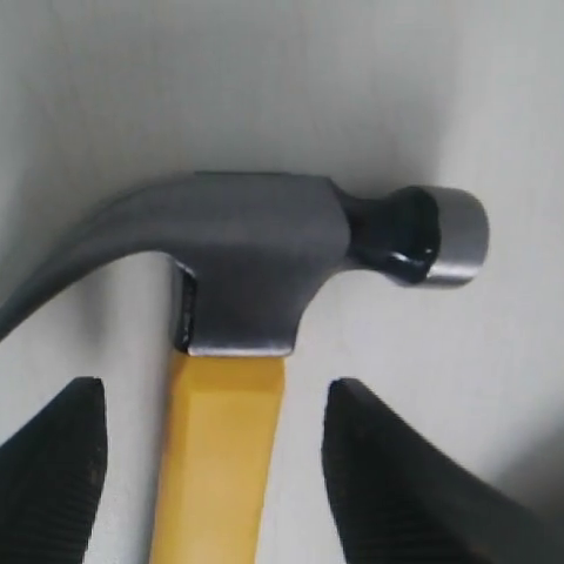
The side-to-side move that centers the gripper on the hammer is 0.8 centimeters to the right.
